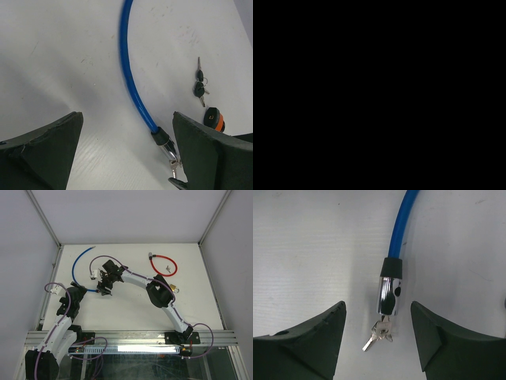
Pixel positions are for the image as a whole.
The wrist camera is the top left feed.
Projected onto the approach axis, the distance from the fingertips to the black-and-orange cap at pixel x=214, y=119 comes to 3.5 inches.
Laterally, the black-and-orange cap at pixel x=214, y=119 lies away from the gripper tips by 7.1 inches right.
